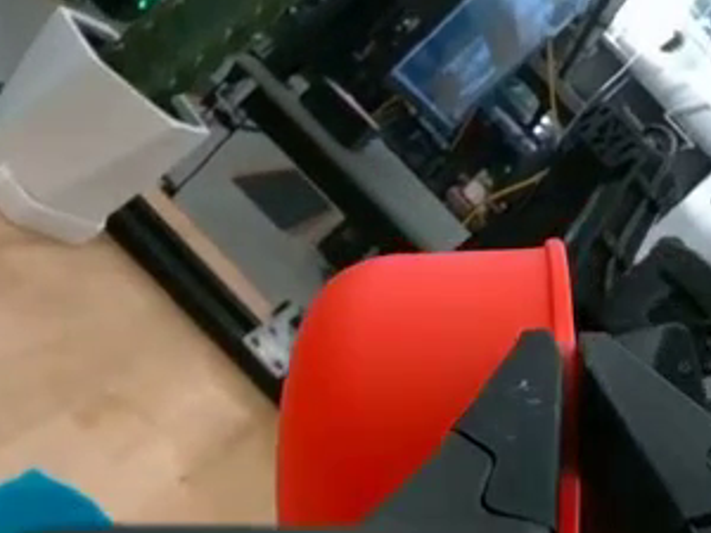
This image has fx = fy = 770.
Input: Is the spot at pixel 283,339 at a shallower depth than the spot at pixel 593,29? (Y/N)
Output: Y.
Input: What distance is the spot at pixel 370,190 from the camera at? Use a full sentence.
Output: From where the picture was taken, the spot at pixel 370,190 is about 1.126 m away.
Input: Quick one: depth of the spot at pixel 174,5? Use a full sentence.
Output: The spot at pixel 174,5 appears at a camera distance of 0.627 m.
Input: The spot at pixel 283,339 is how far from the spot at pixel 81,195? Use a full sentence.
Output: Going straight from the spot at pixel 81,195 to the spot at pixel 283,339 covers 0.242 m.
